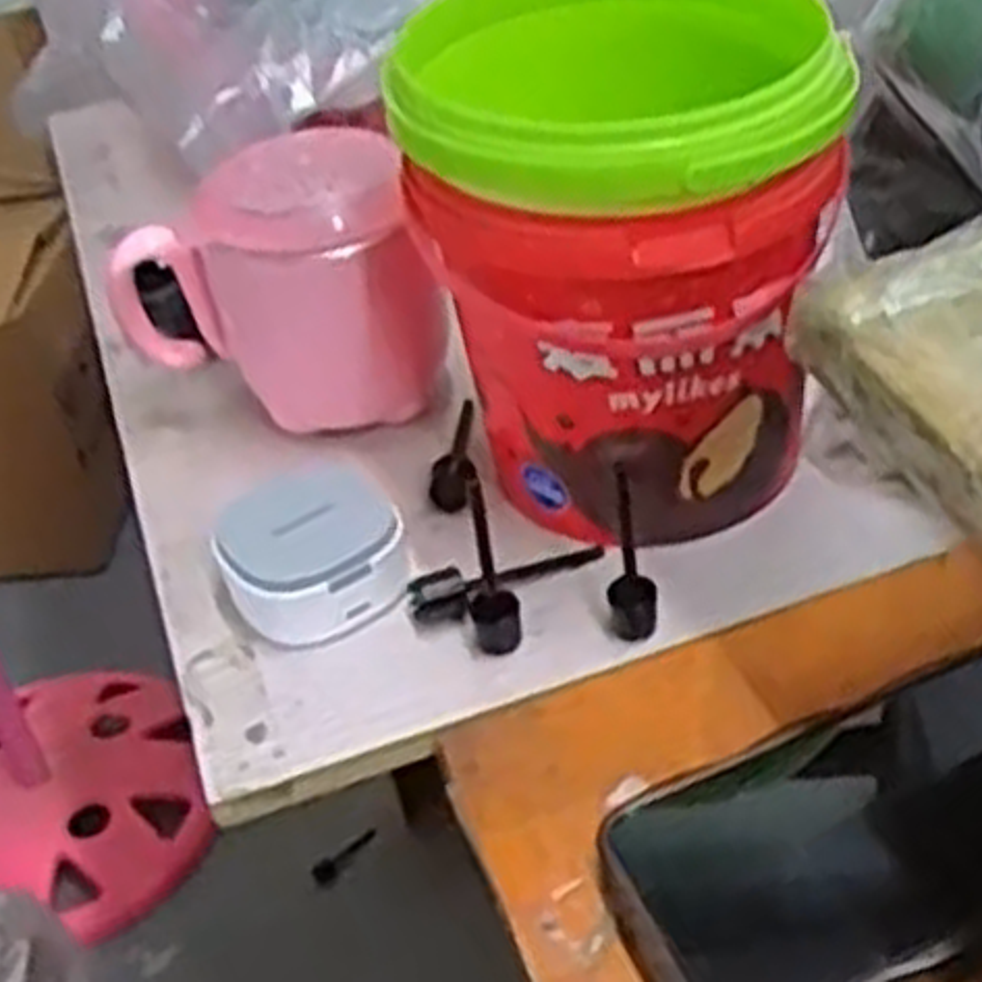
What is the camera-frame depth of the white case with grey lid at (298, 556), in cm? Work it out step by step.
Opposite edges: (213, 555), (407, 555)
Physical span across the line of sight ≈ 6.1 cm
Span in pixels = 407 - 213 = 194 px
Focal length ≈ 1540 px
Depth = focal length · physical span / span in pixels = 1540 · 6.1 / 194 = 48.4 cm
